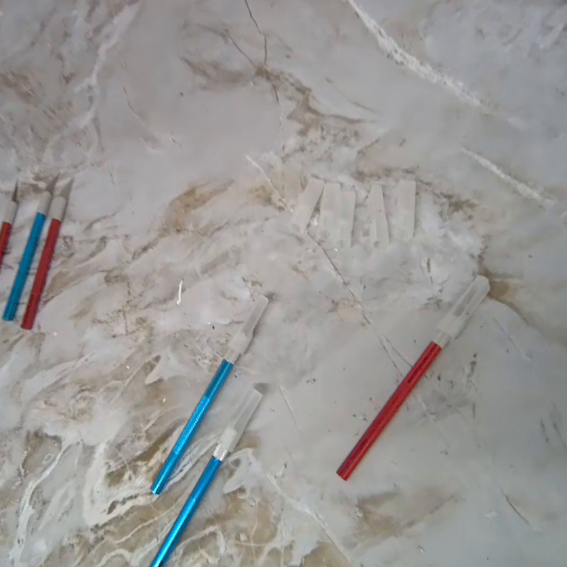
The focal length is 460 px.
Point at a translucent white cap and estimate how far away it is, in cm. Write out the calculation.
Pixel: (244, 336)
Edge pixels: (226, 360), (268, 302)
Size in pixels = √((268 - 226)² + (360 - 302)²) = 72 px
True size ≈ 4.8 cm
Depth = focal length · true size / size in pixels = 460 · 4.8 / 72 = 30.7 cm
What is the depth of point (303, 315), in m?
0.31
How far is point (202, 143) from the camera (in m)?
0.38
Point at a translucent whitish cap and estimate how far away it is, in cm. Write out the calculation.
Pixel: (460, 313)
Edge pixels: (437, 344), (488, 279)
Size in pixels = √((488 - 437)² + (344 - 279)²) = 83 px
True size ≈ 4.7 cm
Depth = focal length · true size / size in pixels = 460 · 4.7 / 83 = 26.0 cm
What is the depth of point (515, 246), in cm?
28.5
